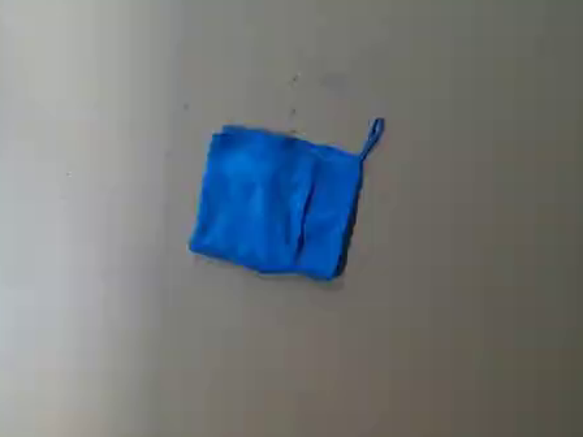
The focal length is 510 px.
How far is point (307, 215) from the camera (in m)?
0.560
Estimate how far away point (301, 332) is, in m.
0.593
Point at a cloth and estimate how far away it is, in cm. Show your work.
Location: (279, 198)
Endpoints: (206, 170), (356, 203)
Size in pixels = sqrt((356 - 206)^2 + (203 - 170)^2) = 154 px
Actual size: about 17.0 cm
Distance = focal length * actual size / size in pixels = 510 * 17.0 / 154 = 56.3 cm
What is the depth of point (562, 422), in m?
0.596
